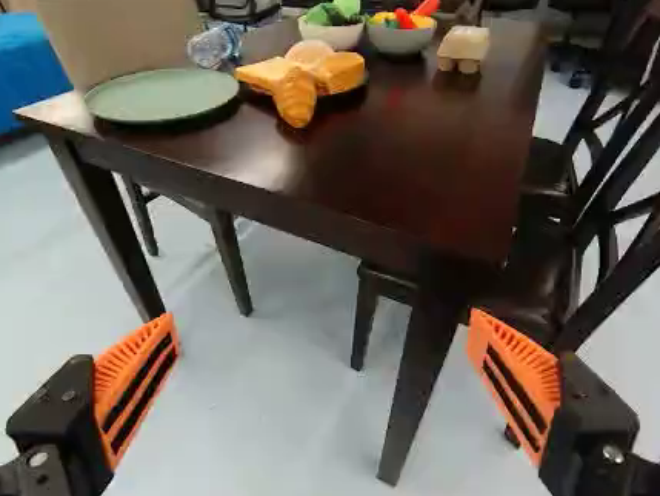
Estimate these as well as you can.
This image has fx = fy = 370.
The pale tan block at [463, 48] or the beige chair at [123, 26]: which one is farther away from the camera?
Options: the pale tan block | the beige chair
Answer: the beige chair
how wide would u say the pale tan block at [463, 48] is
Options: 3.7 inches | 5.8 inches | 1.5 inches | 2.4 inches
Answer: 3.7 inches
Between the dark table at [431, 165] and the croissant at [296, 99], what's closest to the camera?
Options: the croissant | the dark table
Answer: the dark table
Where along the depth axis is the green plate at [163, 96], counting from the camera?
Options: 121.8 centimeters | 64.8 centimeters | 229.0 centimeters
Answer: 64.8 centimeters
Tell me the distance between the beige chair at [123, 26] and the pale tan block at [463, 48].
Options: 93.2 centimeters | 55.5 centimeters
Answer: 93.2 centimeters
